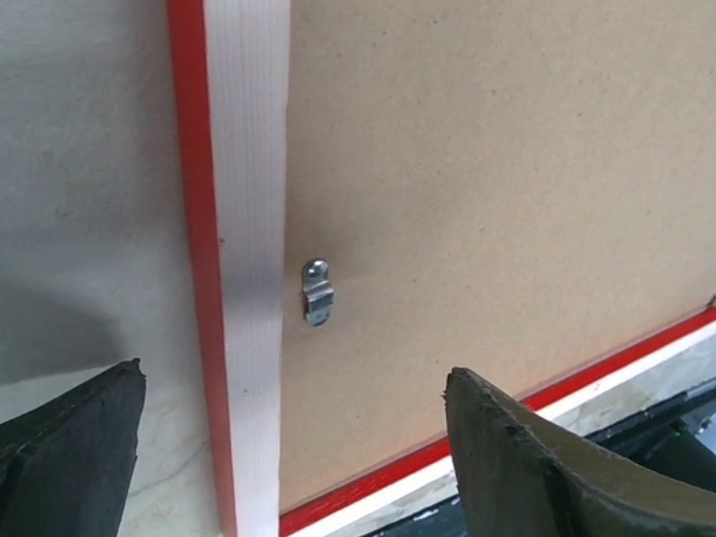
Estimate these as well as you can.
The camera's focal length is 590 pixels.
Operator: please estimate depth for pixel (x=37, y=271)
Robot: About 123 millimeters
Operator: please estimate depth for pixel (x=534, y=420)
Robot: About 107 millimeters
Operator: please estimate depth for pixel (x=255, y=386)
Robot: About 163 millimeters
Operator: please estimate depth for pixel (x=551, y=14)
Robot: About 158 millimeters
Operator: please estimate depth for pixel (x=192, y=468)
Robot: About 194 millimeters
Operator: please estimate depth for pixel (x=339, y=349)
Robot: About 196 millimeters
